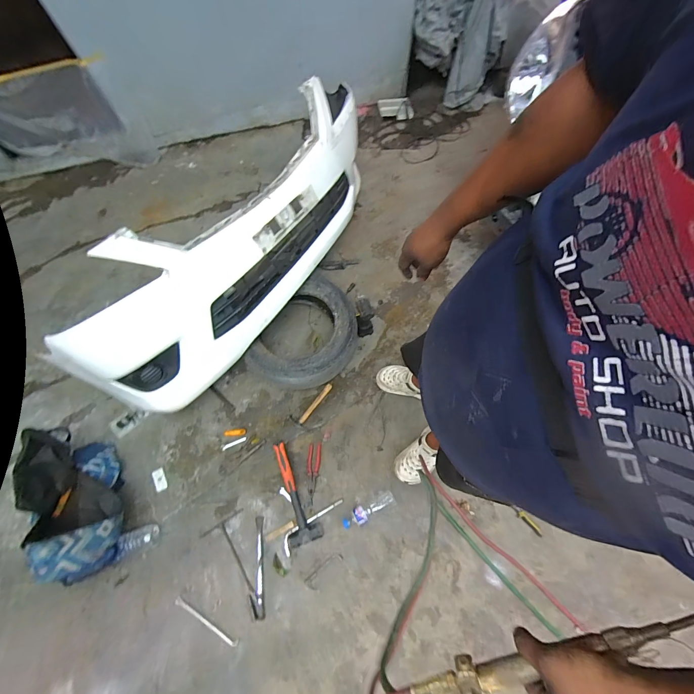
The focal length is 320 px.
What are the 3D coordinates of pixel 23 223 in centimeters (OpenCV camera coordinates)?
(-167.8, -64.1, 165.5)

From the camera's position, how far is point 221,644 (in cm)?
107.1

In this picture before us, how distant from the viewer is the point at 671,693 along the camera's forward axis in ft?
1.033

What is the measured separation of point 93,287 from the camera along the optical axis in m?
1.585

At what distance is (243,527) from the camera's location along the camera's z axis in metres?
1.218

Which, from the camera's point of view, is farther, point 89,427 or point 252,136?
point 252,136

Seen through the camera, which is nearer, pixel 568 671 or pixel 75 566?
pixel 568 671

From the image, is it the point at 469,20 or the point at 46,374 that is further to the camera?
the point at 469,20

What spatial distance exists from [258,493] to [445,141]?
7.360 ft

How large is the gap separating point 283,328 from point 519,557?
4.321 ft

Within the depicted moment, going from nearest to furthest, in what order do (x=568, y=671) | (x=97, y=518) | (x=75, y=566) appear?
(x=568, y=671), (x=75, y=566), (x=97, y=518)

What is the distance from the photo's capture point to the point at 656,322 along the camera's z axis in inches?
6.71

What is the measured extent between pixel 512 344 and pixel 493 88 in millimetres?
2583

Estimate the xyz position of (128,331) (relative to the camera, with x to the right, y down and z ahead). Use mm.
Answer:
(-732, -52, 1068)

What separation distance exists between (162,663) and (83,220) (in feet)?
6.652

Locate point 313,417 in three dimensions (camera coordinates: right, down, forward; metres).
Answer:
(-0.142, 0.303, 1.371)

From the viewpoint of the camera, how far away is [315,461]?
1.299m

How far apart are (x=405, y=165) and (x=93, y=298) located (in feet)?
6.158

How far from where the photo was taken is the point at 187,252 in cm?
108.3

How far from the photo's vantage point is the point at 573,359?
0.216 m

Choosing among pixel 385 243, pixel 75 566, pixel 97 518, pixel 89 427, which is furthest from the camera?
pixel 385 243

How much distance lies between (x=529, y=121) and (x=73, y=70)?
2254 mm

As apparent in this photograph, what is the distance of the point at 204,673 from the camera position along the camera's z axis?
3.424ft
